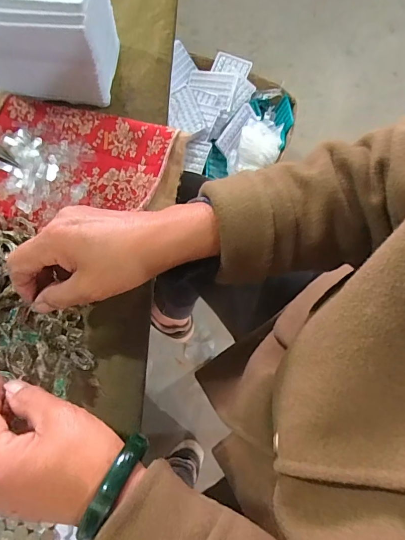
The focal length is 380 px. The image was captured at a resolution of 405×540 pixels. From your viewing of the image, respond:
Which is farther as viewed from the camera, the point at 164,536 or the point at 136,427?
the point at 136,427

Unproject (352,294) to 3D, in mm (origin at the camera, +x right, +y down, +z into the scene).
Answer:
(85, 14, 226)

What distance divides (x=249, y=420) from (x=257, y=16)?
1.43 m

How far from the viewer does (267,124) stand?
904 mm

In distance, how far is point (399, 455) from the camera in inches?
8.20

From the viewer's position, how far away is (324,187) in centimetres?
29.8

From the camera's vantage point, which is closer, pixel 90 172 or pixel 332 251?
pixel 332 251

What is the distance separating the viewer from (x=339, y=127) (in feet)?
3.98

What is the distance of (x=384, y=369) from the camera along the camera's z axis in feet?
0.70

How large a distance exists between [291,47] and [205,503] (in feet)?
4.77

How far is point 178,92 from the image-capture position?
90.9cm

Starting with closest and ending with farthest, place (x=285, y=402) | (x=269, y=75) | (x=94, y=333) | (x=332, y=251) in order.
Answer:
1. (x=285, y=402)
2. (x=332, y=251)
3. (x=94, y=333)
4. (x=269, y=75)

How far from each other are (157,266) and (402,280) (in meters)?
0.15

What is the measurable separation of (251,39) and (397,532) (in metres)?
1.45

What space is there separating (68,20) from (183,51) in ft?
2.26

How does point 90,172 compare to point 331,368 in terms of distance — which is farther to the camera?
point 90,172

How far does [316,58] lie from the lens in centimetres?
132.7

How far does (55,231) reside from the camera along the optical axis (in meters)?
0.26

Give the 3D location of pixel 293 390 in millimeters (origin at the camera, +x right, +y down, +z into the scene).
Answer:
(60, 81, 260)

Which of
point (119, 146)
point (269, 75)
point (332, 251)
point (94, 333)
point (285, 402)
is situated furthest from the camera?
point (269, 75)

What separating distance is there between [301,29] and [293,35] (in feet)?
0.15

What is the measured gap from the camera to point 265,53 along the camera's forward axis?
4.296 feet

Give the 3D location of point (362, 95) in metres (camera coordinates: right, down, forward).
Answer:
(0.498, -0.549, 1.238)
